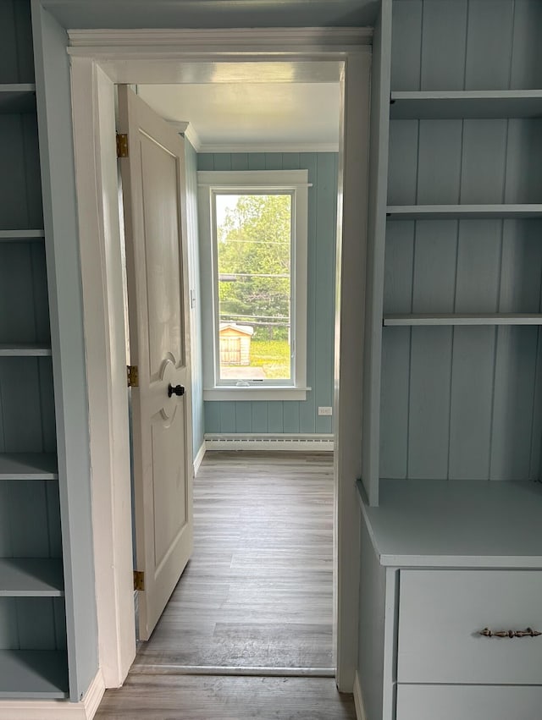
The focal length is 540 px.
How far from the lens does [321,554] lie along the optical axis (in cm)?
308

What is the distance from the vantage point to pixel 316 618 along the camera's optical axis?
8.14 feet

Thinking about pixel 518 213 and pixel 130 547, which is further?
pixel 130 547

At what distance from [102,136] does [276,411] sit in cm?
341

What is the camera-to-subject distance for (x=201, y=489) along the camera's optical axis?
13.4ft

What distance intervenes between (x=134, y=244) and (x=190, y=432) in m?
1.21

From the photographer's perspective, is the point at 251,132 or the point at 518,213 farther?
the point at 251,132

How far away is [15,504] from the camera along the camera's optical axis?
6.48 feet

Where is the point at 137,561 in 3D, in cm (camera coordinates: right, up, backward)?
(-56, -84, -225)

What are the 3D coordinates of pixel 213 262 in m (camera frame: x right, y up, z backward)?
(-0.51, 0.87, -4.79)

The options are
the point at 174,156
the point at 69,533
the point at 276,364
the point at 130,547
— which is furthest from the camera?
the point at 276,364

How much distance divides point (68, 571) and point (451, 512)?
1.23 meters

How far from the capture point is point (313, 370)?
489 centimetres

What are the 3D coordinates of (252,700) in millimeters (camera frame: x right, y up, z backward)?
(-67, -1252, -1977)

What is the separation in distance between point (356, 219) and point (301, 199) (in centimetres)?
304

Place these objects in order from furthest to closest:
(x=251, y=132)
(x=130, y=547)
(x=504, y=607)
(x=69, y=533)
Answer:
(x=251, y=132) → (x=130, y=547) → (x=69, y=533) → (x=504, y=607)

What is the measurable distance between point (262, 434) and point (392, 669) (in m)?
3.63

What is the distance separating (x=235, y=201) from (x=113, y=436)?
3.29 m

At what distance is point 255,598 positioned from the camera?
8.68ft

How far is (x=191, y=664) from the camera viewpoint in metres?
2.17

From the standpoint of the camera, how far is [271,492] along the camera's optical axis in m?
4.00

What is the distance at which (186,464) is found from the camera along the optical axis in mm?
2877

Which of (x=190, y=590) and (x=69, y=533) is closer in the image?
(x=69, y=533)
